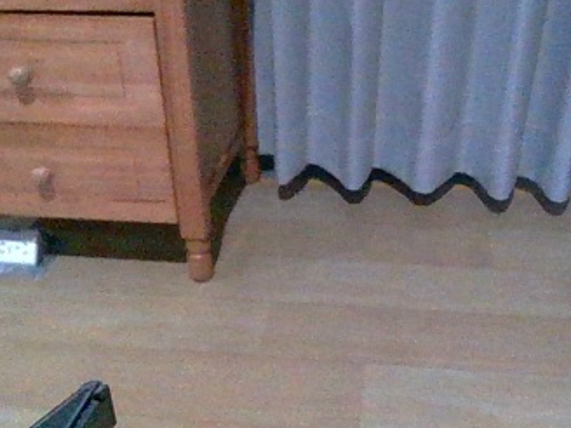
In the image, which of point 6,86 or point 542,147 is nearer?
point 6,86

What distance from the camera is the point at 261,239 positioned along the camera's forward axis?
3.954 feet

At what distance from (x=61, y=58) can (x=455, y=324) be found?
2.102 ft

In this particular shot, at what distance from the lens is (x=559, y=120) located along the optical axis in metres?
1.126

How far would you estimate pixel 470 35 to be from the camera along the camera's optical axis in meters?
1.090

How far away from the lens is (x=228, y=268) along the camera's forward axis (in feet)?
3.715

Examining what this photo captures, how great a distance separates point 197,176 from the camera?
0.960m

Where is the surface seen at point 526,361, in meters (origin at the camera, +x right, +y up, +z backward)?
(0.325, -0.199, -0.905)

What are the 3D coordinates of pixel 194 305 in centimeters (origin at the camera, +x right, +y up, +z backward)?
(-13.6, -13.9, -105.3)

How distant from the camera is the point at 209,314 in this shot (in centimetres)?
102.9

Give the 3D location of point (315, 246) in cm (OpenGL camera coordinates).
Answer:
(5.3, -5.6, -117.6)

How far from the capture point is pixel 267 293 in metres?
1.070

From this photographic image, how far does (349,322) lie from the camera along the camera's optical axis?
0.996 m

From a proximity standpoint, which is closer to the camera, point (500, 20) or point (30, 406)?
point (30, 406)

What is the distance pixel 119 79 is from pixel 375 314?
1.570 feet

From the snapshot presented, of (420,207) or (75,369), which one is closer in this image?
(75,369)

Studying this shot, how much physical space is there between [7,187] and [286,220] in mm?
463

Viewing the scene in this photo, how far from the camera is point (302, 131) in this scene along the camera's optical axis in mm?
1226

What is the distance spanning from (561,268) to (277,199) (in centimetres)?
52.9

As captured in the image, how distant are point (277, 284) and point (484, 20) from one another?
0.525 meters

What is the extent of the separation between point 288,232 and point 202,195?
26.9 cm
